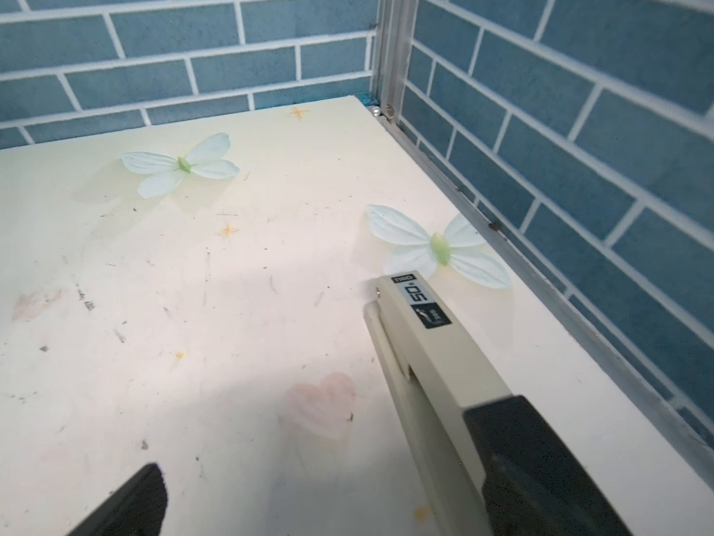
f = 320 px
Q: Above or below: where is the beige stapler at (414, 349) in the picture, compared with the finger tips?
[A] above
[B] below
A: [A] above
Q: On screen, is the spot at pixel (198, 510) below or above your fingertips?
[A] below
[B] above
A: [A] below
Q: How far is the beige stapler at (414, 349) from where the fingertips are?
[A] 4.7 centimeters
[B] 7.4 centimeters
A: [B] 7.4 centimeters
